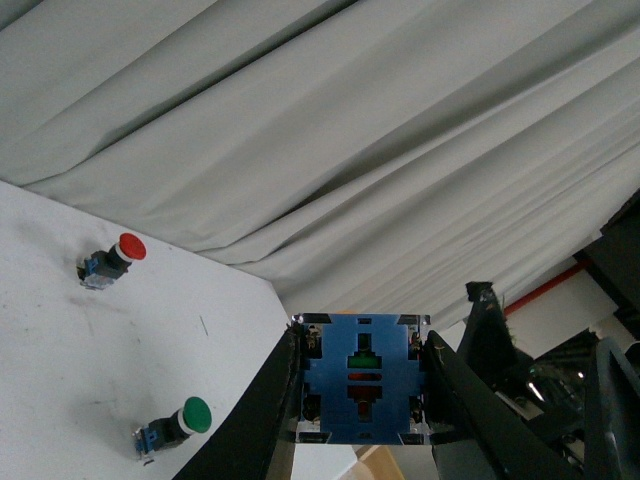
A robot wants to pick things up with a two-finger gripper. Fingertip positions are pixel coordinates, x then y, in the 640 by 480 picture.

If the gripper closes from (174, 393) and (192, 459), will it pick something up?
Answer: Yes

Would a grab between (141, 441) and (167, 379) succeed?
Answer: No

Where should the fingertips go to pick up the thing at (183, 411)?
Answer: [[164, 402], [188, 451]]

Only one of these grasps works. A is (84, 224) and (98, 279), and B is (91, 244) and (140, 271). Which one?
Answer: B

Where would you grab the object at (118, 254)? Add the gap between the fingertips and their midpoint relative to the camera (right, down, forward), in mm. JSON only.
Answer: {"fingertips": [[108, 239], [123, 276]], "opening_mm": 55, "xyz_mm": [-248, 14, 481]}

